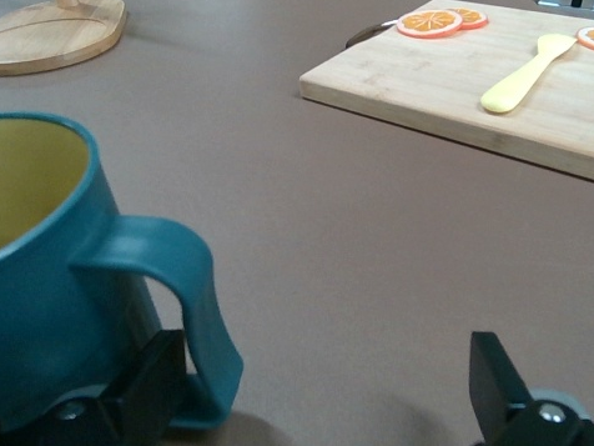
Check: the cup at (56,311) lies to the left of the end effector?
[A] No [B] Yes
[B]
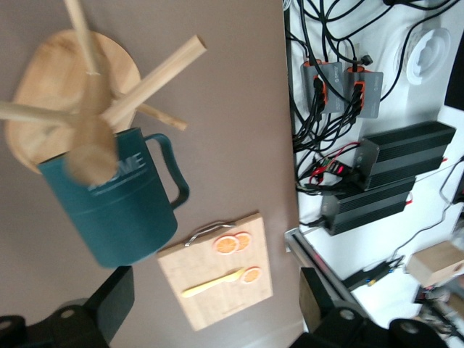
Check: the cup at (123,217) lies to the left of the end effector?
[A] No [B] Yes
[B]
